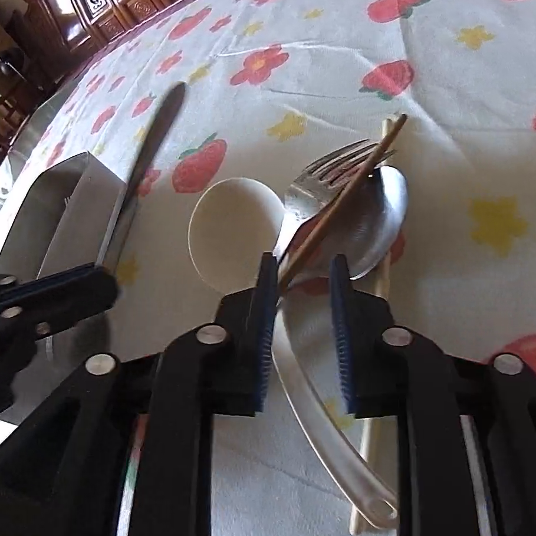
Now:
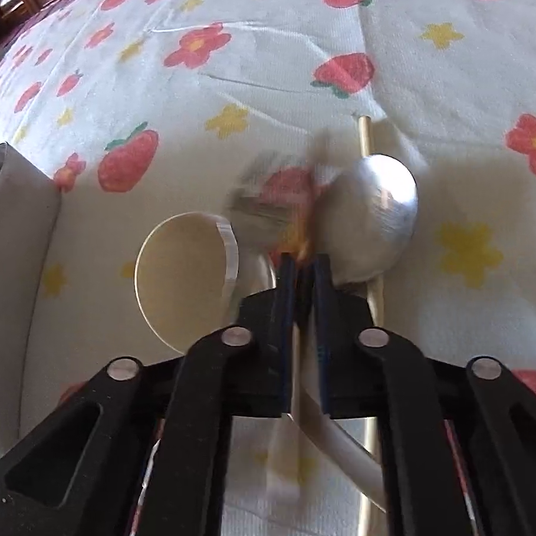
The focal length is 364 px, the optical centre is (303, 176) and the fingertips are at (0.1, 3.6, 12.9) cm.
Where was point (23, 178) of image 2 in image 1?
[104, 181]
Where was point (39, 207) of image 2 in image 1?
[117, 208]
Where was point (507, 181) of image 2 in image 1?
[533, 160]
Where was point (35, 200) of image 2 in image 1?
[114, 200]
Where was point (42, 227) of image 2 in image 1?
[119, 226]
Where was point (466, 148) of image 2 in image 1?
[495, 134]
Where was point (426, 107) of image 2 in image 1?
[460, 101]
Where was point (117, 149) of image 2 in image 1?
[190, 157]
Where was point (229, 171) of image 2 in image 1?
[288, 169]
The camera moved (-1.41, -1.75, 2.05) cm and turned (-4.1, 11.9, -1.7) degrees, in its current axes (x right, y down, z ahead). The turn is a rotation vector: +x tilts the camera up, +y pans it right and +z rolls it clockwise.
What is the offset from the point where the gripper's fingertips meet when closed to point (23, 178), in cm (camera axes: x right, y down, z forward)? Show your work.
Match in image 1: (104, 181)
Lens distortion: too large to triangulate
Estimated depth ≈ 17.7 cm
Right of the camera ≈ -17.4 cm
Down from the camera ≈ 0.1 cm
From the fingertips = (right, down, depth) − fingertips = (-17.4, 0.1, 17.7) − (0.1, 3.6, 12.9) = (-17.5, -3.5, 4.8) cm
Would closing now pinch that exact spot? no
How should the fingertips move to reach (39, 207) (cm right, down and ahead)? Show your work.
Match in image 1: (117, 208)
Lens distortion: too large to triangulate
Estimated depth ≈ 18.7 cm
Right of the camera ≈ -16.9 cm
Down from the camera ≈ 2.0 cm
From the fingertips = (right, down, depth) − fingertips = (-16.9, 2.0, 18.7) − (0.1, 3.6, 12.9) = (-17.0, -1.6, 5.8) cm
Would closing now pinch that exact spot? no
